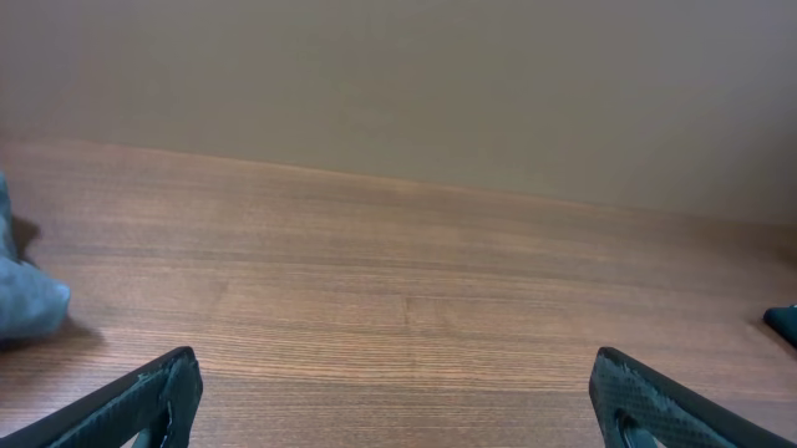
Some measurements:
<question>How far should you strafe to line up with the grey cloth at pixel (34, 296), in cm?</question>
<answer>22.8 left</answer>
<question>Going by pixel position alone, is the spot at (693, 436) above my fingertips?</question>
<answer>no</answer>
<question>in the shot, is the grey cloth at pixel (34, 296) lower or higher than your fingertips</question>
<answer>higher</answer>
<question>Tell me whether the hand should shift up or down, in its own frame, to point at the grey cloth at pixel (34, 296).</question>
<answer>down</answer>
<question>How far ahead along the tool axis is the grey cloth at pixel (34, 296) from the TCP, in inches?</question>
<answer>5.3</answer>
